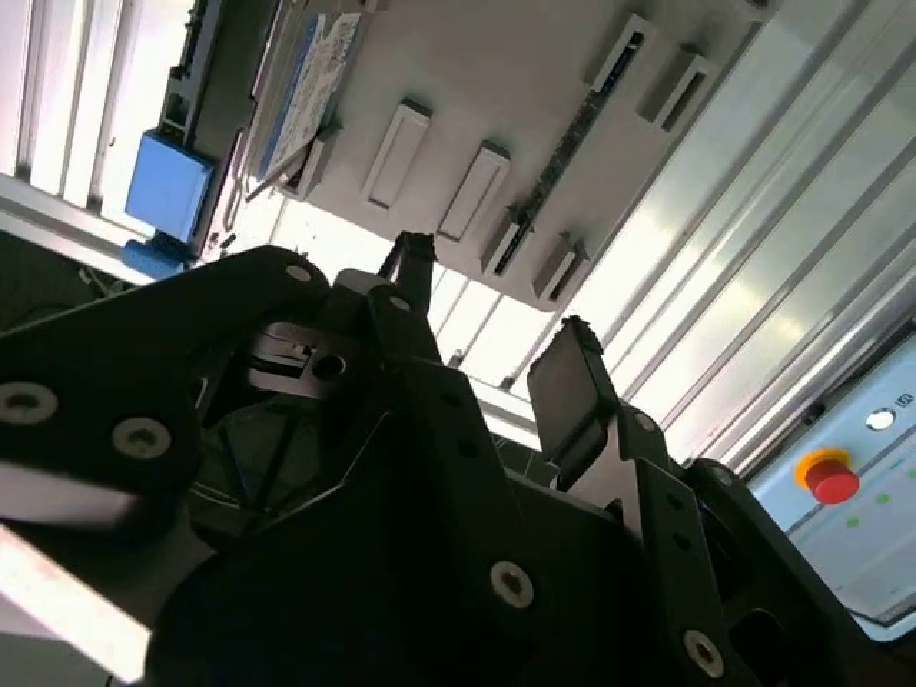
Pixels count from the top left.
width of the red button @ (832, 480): 2.6 cm.
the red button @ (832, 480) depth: 35.2 cm.
